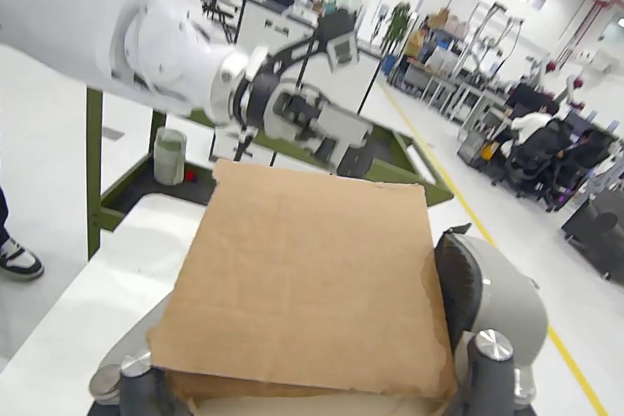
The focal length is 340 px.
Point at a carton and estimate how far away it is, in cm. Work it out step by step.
Position in the image: (302, 322)
Opposite edges: (173, 292), (445, 326)
Size in the image = √((445 − 173)² + (326 − 292)²) = 274 px
Real size ≈ 7.5 cm
Depth = focal length × real size ÷ size in the image = 340 × 7.5 ÷ 274 = 9.3 cm
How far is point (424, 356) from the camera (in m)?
0.086
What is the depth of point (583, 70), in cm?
566.8
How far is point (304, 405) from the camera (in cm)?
8.8
